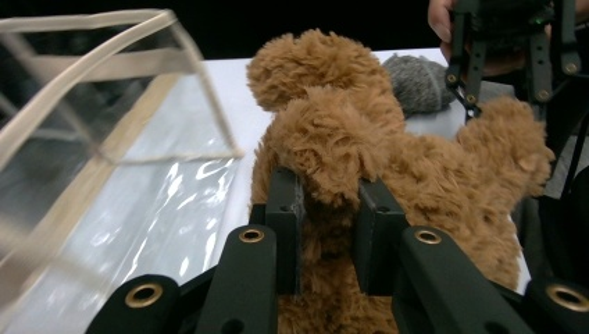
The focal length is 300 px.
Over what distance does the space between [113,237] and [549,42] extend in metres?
0.464

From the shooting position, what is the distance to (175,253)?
0.336 meters

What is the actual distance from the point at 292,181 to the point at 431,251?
4.3 centimetres

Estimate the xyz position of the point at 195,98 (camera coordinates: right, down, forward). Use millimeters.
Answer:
(-173, -120, 524)

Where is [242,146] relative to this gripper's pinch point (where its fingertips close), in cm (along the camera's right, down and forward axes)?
(-8.4, -3.7, 31.6)

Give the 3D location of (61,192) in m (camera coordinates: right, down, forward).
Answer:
(-0.331, 0.036, 0.425)

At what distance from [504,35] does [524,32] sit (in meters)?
0.012

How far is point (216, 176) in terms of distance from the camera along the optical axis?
0.401m

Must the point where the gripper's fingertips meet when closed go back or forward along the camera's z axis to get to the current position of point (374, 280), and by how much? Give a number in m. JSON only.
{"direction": "back", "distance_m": 0.033}

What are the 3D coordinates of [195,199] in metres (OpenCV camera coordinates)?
(-0.126, 0.041, 0.381)

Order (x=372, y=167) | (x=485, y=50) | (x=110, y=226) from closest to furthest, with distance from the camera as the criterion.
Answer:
(x=372, y=167) → (x=485, y=50) → (x=110, y=226)

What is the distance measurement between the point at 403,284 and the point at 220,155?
37.1 cm

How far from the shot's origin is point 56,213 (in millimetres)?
401

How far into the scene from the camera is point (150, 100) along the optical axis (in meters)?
0.538

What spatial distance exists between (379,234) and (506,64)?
0.255 metres

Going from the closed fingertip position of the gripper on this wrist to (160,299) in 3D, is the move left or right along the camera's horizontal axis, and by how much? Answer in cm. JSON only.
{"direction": "left", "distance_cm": 3.4}

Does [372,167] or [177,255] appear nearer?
[372,167]

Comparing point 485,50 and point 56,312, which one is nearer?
point 485,50

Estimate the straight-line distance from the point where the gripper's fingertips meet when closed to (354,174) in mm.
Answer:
23

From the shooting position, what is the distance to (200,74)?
0.980ft

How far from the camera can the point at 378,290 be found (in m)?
0.081

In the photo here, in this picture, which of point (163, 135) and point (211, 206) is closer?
point (211, 206)

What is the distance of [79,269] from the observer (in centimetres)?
34.2

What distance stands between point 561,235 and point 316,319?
39.6 centimetres

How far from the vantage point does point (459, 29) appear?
0.235 m

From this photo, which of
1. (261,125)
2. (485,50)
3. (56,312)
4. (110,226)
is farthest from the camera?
(261,125)

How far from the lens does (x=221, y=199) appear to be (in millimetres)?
375
